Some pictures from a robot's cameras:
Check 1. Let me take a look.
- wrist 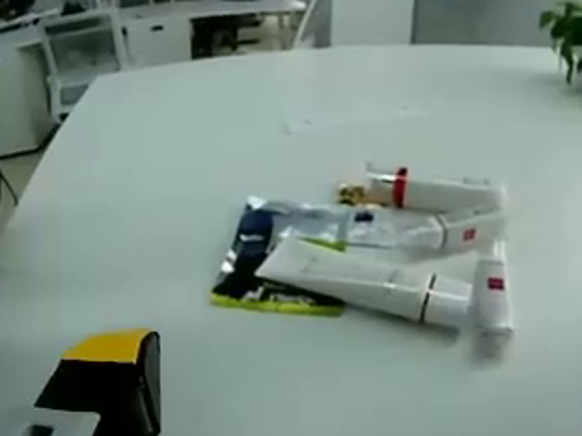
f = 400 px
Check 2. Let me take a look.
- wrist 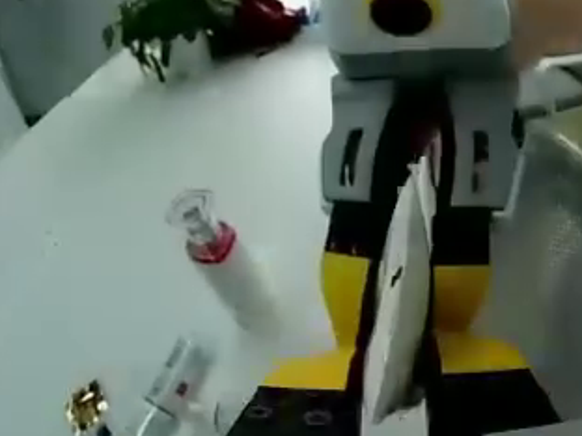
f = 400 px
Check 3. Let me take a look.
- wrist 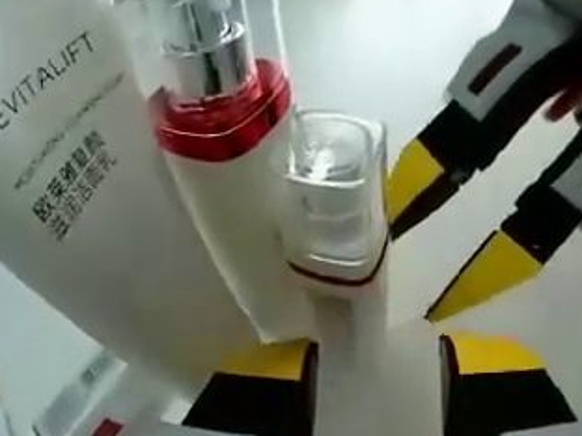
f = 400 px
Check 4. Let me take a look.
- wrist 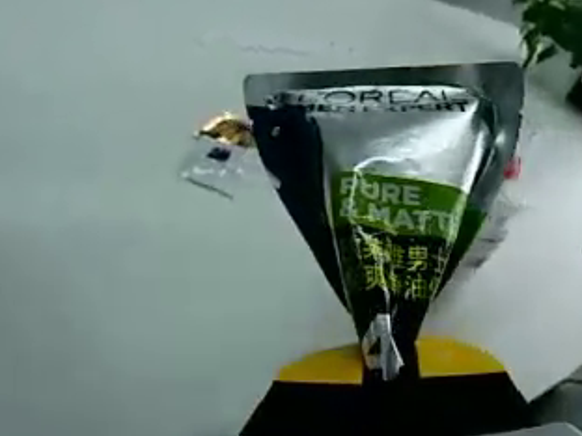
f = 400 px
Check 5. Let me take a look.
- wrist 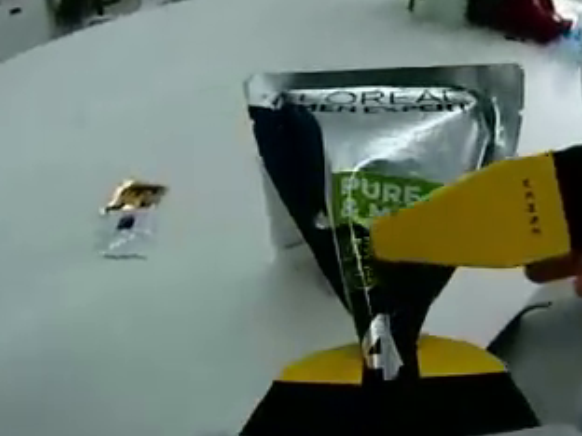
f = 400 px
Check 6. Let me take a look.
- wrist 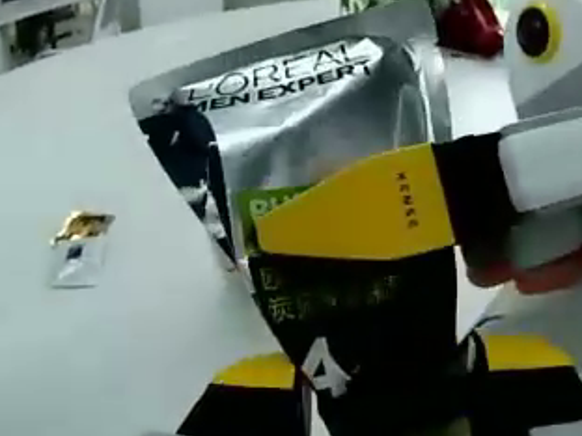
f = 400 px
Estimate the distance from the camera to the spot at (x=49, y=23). 267 centimeters
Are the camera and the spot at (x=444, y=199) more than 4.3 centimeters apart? Yes
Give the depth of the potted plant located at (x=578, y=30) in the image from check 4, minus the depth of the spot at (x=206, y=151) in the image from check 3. 56 centimeters
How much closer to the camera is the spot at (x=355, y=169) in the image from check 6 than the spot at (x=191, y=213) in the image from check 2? 21 centimeters
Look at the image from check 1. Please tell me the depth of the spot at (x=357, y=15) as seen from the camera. 268 centimeters
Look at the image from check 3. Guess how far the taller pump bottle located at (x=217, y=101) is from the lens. 10 centimeters
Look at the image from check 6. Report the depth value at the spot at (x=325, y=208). 10 centimeters
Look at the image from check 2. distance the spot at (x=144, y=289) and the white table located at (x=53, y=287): 19 centimeters
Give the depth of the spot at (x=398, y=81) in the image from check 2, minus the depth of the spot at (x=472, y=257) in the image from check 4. -12 centimeters
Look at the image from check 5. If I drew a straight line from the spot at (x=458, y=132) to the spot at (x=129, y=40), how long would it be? 93 centimeters
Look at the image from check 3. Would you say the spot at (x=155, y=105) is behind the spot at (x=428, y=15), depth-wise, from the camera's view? No
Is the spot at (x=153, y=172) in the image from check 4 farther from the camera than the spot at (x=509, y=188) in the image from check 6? Yes
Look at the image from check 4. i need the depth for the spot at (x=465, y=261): 29 centimeters
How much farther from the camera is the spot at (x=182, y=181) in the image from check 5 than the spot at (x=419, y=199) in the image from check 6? 37 centimeters
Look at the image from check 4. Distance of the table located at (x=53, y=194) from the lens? 31 centimeters
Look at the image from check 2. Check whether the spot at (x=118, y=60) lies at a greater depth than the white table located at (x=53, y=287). Yes
